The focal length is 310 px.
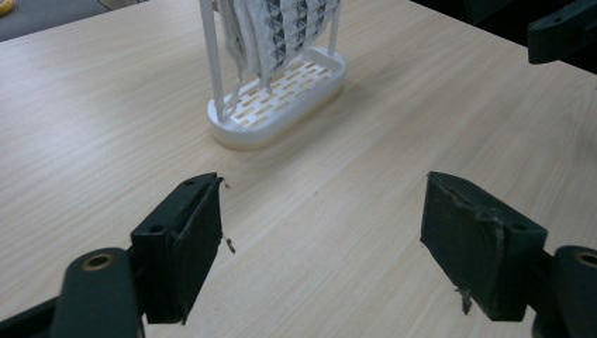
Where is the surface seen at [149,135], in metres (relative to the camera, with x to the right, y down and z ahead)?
(-0.137, -0.031, 0.281)

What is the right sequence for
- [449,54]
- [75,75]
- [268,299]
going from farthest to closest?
[449,54]
[75,75]
[268,299]

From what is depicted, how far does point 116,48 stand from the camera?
36.8 centimetres

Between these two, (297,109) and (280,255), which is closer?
(280,255)

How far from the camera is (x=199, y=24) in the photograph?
16.42 inches

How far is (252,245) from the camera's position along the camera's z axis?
0.219 m

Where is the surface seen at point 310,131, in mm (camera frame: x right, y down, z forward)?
(12, -36, 296)

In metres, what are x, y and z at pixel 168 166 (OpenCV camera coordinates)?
(-0.111, -0.002, 0.259)

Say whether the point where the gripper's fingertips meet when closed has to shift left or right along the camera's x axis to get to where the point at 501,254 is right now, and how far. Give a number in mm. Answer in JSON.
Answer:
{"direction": "right", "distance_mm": 28}

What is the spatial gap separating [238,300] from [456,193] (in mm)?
163

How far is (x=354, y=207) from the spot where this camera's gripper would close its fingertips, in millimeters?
138

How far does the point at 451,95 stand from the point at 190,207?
0.355 m

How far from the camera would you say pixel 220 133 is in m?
0.264

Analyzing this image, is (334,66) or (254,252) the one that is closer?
(254,252)

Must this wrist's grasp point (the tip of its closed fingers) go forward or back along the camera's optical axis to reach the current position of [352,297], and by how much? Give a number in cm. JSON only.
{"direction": "forward", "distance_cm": 8.7}

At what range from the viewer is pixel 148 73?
0.340m

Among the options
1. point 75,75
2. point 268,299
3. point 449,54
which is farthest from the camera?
point 449,54

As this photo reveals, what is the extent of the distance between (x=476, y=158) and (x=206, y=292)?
0.262 m

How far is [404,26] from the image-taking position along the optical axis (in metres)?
0.450

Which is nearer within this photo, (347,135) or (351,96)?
(347,135)

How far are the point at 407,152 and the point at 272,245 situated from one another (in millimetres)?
155

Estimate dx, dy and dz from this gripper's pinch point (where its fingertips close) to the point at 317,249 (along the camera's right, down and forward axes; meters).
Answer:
(0.004, 0.051, 0.106)

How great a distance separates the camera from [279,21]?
0.200 meters

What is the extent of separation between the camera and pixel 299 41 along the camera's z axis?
9.14 inches

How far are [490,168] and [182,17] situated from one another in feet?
1.404

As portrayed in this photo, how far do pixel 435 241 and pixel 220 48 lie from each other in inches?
14.54

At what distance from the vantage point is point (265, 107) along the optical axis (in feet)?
0.979
